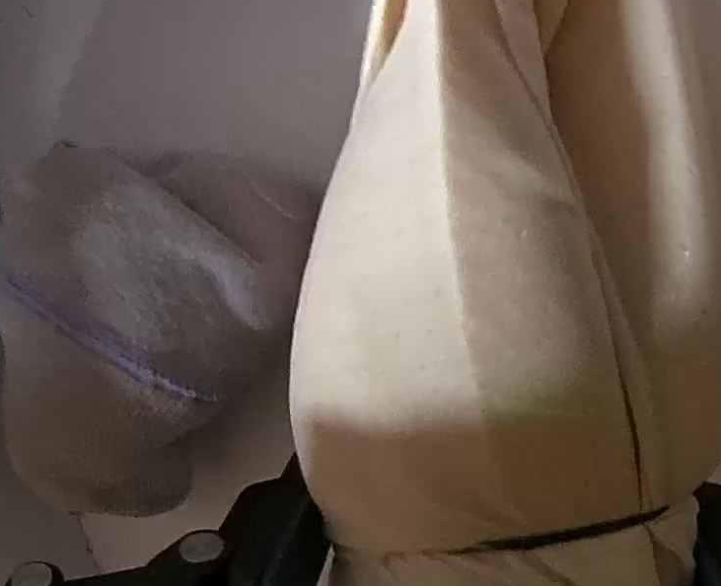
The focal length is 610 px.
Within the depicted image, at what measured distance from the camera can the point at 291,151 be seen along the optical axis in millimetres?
180

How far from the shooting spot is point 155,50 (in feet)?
0.600

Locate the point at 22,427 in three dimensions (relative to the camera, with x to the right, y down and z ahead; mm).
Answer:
(-99, 39, 152)

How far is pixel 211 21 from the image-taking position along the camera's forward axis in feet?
0.586

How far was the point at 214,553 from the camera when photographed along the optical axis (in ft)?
0.273

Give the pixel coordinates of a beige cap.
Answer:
(516, 271)

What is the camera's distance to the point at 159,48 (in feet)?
0.599

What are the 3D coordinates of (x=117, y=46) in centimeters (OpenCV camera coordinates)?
(-8.7, -8.1, 18.5)

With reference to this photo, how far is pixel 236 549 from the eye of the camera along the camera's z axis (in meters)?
0.085

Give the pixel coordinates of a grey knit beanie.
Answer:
(131, 311)

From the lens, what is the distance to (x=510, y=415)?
74mm

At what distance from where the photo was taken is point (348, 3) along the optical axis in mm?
171
